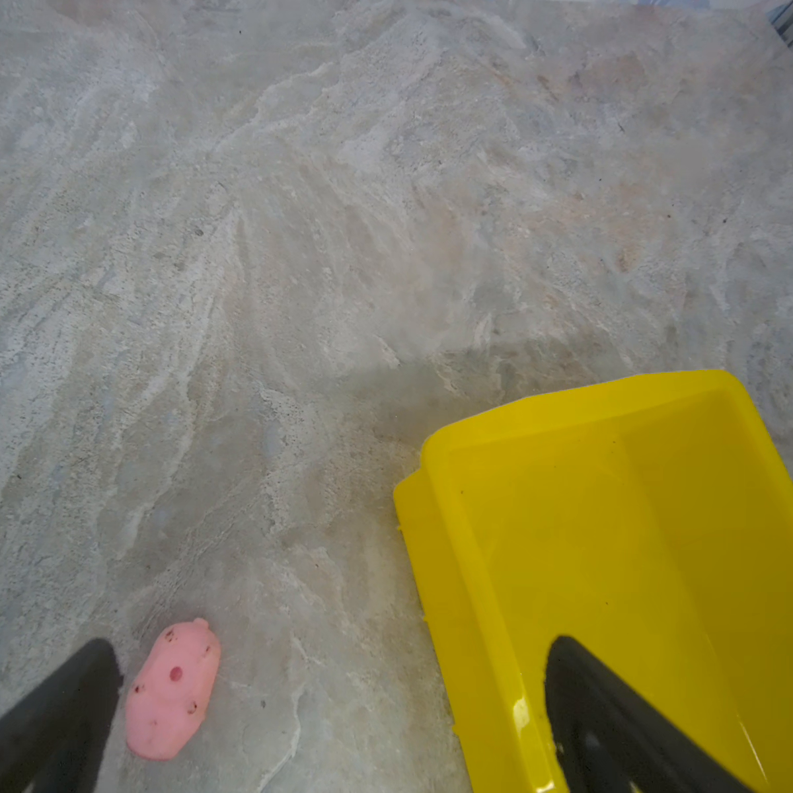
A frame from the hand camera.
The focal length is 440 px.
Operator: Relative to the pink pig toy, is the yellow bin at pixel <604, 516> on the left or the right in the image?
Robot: right
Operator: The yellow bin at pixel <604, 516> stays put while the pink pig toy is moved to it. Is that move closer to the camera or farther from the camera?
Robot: farther
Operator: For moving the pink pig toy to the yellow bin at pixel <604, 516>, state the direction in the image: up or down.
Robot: up
